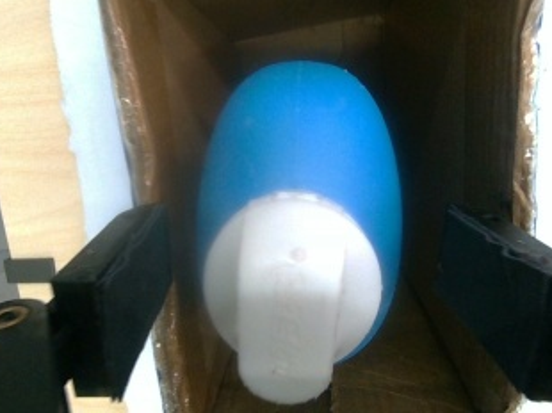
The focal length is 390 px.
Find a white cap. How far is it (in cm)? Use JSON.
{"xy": [292, 285], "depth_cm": 6.3}
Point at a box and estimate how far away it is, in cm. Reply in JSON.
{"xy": [431, 41], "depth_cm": 14.4}
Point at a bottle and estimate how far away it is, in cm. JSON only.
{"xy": [300, 209], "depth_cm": 6.7}
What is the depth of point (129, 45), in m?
0.099
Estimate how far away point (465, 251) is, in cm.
8.1
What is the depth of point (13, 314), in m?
0.062
